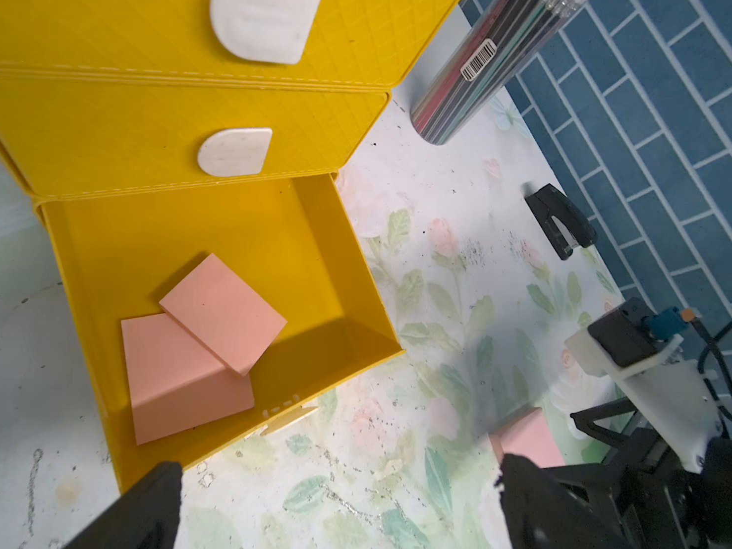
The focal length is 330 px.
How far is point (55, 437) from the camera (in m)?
0.20
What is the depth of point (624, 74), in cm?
51.6
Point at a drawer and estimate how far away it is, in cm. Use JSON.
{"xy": [85, 136], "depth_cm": 13.9}
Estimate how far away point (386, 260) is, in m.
0.35
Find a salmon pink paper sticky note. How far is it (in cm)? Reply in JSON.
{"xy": [214, 303], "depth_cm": 24.8}
